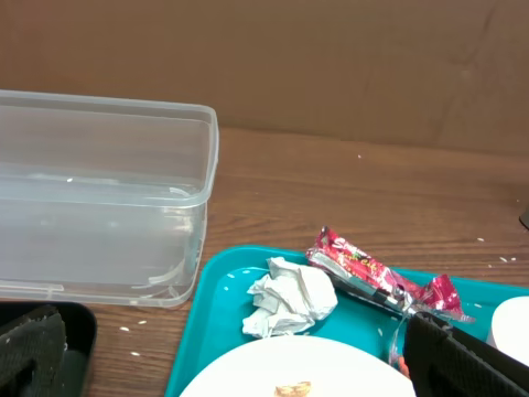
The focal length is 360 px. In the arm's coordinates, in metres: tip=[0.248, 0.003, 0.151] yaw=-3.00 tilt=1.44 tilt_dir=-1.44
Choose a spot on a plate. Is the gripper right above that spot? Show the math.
Plate: pixel (270, 363)
Where the gripper would land: below the image
Offset right in the image ≈ 0.039 m
Offset up in the image ≈ 0.081 m
Image right, in the arm's axes = (cos(yaw), sin(yaw)) = (cos(-3.00), sin(-3.00)) = (-0.990, -0.141)
Image up, in the arm's axes = (-sin(yaw), cos(yaw)) = (0.141, -0.990)
Move = offset right * image right + offset up * image up = 0.039 * (-0.990, -0.141) + 0.081 * (0.141, -0.990) = (-0.027, -0.086) m
Goal = tip + move = (0.248, 0.003) + (-0.027, -0.086) = (0.221, -0.083) m
Length of the move = sqrt((-0.027)^2 + (-0.086)^2) = 0.090 m
Lined up (within 0.02 m)? 0.090 >= 0.02, so no
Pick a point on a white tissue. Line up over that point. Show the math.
White tissue: pixel (294, 291)
Where the gripper would land: below the image
Offset right in the image ≈ 0.059 m
Offset up in the image ≈ 0.131 m
Image right, in the arm's axes = (cos(yaw), sin(yaw)) = (cos(-3.00), sin(-3.00)) = (-0.990, -0.141)
Image up, in the arm's axes = (-sin(yaw), cos(yaw)) = (0.141, -0.990)
Move = offset right * image right + offset up * image up = 0.059 * (-0.990, -0.141) + 0.131 * (0.141, -0.990) = (-0.040, -0.138) m
Goal = tip + move = (0.248, 0.003) + (-0.040, -0.138) = (0.208, -0.135) m
Length of the move = sqrt((-0.040)^2 + (-0.138)^2) = 0.144 m
Lined up already (within 0.02 m)? 0.144 >= 0.02, so no
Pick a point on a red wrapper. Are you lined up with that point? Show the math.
Red wrapper: pixel (436, 296)
Where the gripper would land: below the image
Offset right in the image ≈ 0.165 m
Offset up in the image ≈ 0.125 m
Image right, in the arm's axes = (cos(yaw), sin(yaw)) = (cos(-3.00), sin(-3.00)) = (-0.990, -0.141)
Image up, in the arm's axes = (-sin(yaw), cos(yaw)) = (0.141, -0.990)
Move = offset right * image right + offset up * image up = 0.165 * (-0.990, -0.141) + 0.125 * (0.141, -0.990) = (-0.146, -0.147) m
Goal = tip + move = (0.248, 0.003) + (-0.146, -0.147) = (0.102, -0.144) m
Length of the move = sqrt((-0.146)^2 + (-0.147)^2) = 0.207 m
Lined up (within 0.02 m)? 0.207 >= 0.02, so no
